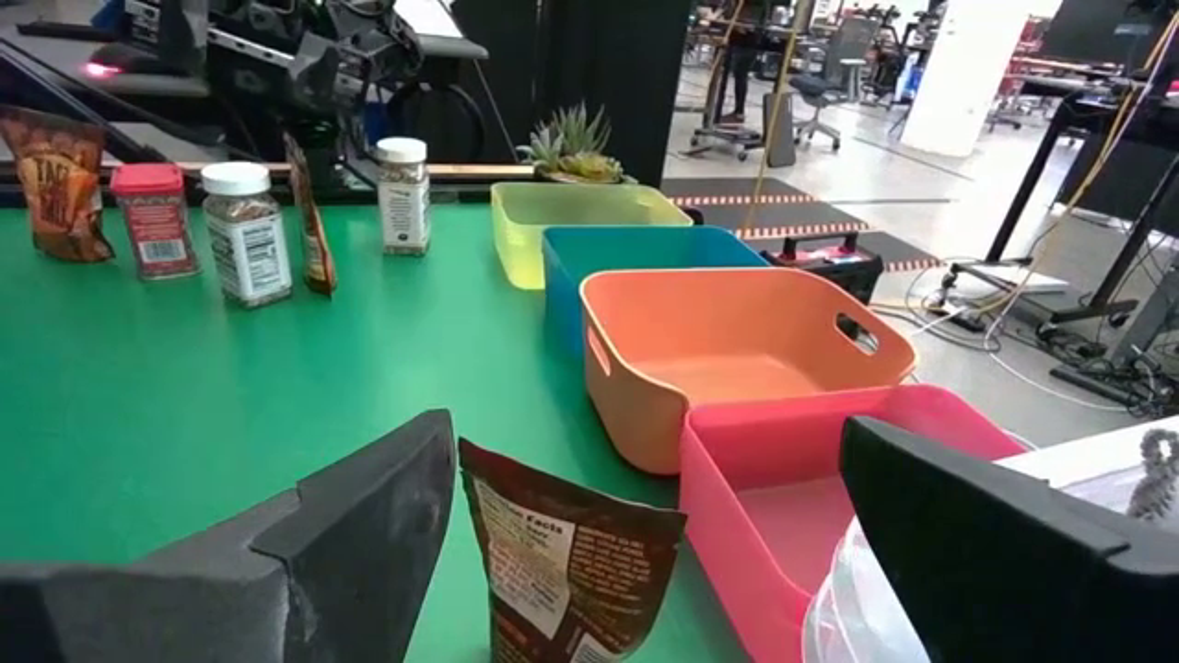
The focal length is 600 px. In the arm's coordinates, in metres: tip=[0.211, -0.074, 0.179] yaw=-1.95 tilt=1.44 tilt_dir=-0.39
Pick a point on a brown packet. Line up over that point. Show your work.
Brown packet: pixel (560, 551)
Going straight down, the gripper lands: below the image
Error right in the image ≈ -0.013 m
Error up in the image ≈ 0.038 m
Image right, in the arm's axes = (cos(yaw), sin(yaw)) = (cos(-1.95), sin(-1.95)) = (-0.370, -0.929)
Image up, in the arm's axes = (-sin(yaw), cos(yaw)) = (0.929, -0.370)
Move = error right * image right + error up * image up = -0.013 * (-0.370, -0.929) + 0.038 * (0.929, -0.370) = (0.040, -0.002) m
New position = tip + move = (0.211, -0.074) + (0.040, -0.002) = (0.251, -0.076) m
Length of the move = sqrt(0.040^2 + (-0.002)^2) = 0.040 m
Lined up already (within 0.02 m)? 0.040 >= 0.02, so no
